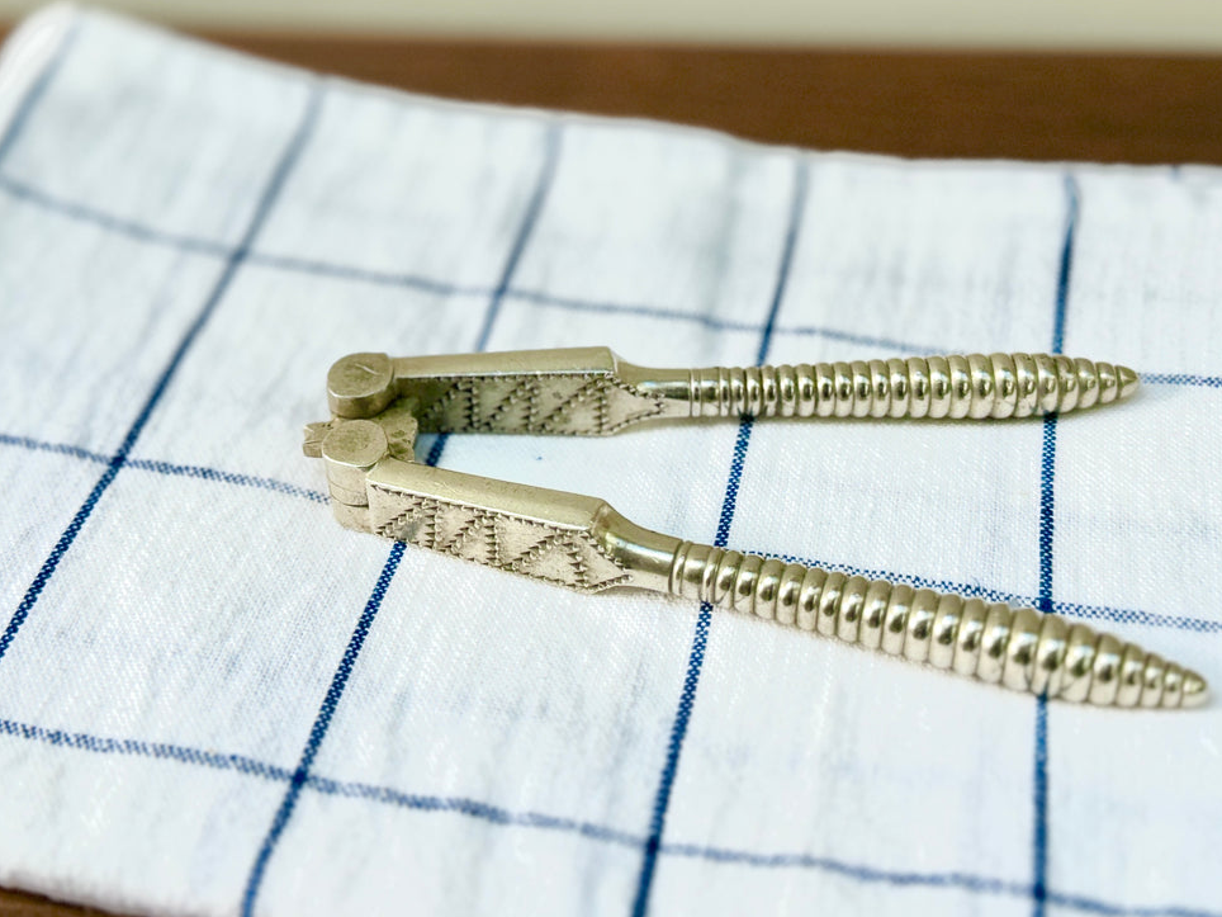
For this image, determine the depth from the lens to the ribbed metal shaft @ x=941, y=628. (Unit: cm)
32.1 cm

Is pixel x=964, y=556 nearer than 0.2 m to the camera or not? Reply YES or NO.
NO

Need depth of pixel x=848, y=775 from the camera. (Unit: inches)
12.5 in

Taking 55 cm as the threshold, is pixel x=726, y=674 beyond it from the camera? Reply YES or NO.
NO

